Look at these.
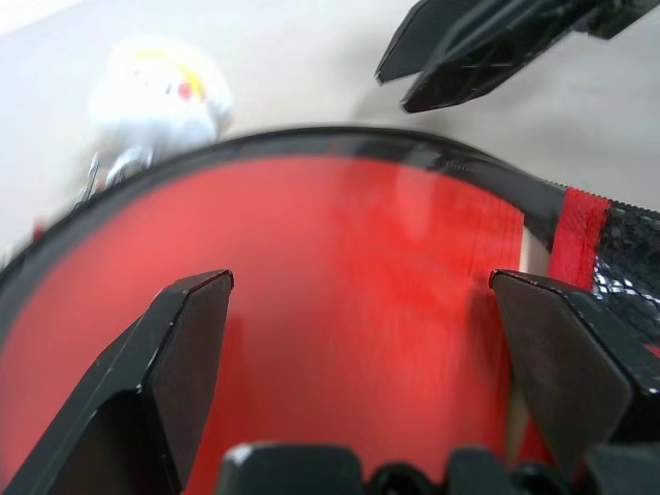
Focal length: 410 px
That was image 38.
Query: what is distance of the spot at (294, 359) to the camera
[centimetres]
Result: approx. 9.8cm
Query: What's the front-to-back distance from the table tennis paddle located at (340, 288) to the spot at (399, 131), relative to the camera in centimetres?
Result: approx. 4.3cm
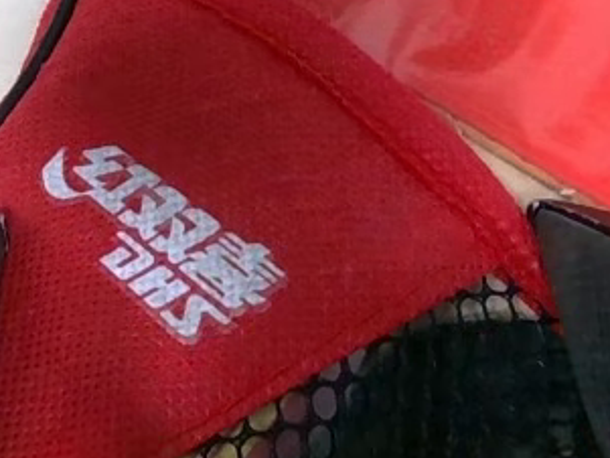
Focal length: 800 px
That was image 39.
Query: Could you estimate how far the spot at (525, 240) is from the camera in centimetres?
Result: approx. 10.3cm
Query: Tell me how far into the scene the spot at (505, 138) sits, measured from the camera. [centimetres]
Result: approx. 11.4cm
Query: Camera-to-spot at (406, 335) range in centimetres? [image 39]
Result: approx. 10.6cm
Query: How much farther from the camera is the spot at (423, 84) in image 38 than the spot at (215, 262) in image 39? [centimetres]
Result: 4.0cm
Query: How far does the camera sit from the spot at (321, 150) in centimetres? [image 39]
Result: approx. 10.4cm
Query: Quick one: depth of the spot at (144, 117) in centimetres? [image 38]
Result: approx. 18.7cm
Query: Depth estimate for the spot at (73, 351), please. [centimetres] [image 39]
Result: approx. 9.3cm
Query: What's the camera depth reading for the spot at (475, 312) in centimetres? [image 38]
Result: approx. 10.6cm
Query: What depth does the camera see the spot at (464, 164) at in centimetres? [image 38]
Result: approx. 13.9cm
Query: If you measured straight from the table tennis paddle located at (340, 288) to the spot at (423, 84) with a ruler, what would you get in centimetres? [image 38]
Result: approx. 7.7cm
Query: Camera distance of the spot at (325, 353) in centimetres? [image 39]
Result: approx. 10.0cm
